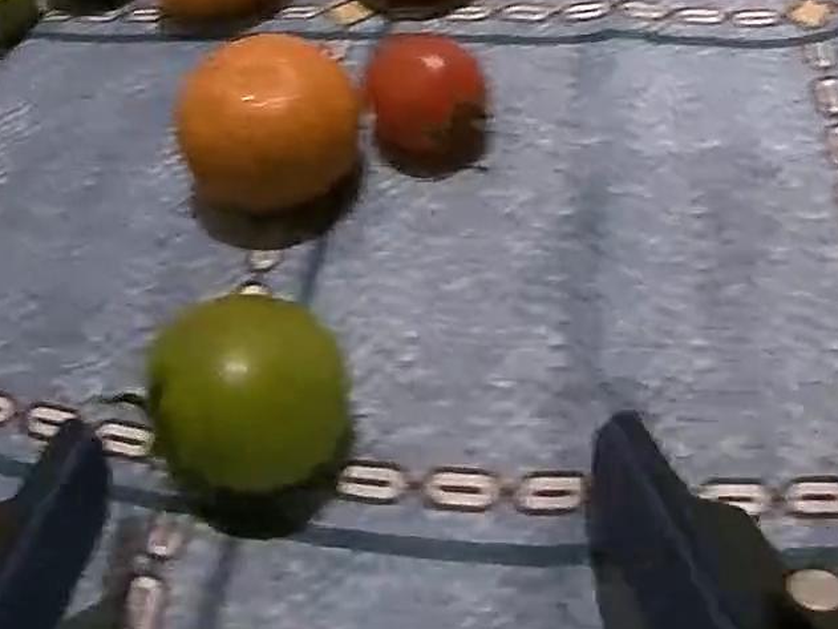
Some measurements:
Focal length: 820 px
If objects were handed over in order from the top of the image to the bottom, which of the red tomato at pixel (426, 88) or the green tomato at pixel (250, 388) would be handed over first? the red tomato
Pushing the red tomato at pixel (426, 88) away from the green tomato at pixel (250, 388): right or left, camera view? right
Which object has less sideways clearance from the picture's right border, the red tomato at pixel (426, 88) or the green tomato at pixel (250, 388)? the red tomato
